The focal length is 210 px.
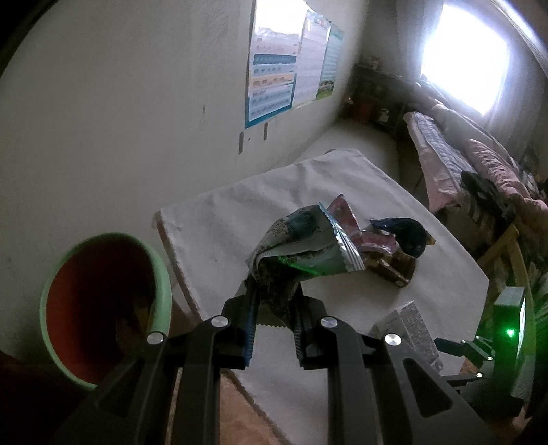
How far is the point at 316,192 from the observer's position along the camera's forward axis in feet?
1.325

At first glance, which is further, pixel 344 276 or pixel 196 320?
pixel 344 276

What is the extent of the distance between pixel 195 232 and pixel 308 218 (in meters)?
0.243

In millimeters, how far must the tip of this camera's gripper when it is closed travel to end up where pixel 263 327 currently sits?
129

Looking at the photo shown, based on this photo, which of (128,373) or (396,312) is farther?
(396,312)

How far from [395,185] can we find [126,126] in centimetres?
63.5

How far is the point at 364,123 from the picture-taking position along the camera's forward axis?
2.053m

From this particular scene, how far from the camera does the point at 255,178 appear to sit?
41.1 cm

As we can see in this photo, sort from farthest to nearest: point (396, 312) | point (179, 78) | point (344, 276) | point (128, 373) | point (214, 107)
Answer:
point (214, 107) > point (179, 78) > point (344, 276) > point (396, 312) > point (128, 373)

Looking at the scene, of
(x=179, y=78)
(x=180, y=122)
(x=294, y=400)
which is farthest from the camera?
(x=180, y=122)

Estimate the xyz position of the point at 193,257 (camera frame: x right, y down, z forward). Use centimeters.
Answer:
(-11.3, 3.7, 28.0)

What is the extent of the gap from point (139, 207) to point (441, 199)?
2.853 ft

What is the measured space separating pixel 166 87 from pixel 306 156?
3.696ft

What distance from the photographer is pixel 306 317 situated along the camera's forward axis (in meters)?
0.083

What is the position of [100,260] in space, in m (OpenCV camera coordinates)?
(-0.294, 0.049, 0.264)

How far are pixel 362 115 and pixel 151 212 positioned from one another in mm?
2403

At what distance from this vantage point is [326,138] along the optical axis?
1.603 m

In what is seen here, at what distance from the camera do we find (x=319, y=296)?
10.50 inches

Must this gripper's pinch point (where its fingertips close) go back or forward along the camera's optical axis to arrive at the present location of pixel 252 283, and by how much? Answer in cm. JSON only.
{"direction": "back", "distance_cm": 2.5}

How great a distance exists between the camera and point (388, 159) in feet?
5.103

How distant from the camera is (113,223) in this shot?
1.240 ft

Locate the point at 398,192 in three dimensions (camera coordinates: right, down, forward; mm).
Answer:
(305, -95, 450)

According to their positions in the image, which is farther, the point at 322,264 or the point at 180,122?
the point at 180,122

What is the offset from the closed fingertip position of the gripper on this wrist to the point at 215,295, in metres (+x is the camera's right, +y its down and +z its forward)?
(-0.073, 0.045, 0.119)

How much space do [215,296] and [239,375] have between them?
103 millimetres

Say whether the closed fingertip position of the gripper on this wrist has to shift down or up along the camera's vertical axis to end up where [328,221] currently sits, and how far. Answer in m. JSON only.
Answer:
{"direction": "up", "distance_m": 0.040}

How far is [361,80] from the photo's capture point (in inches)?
72.00
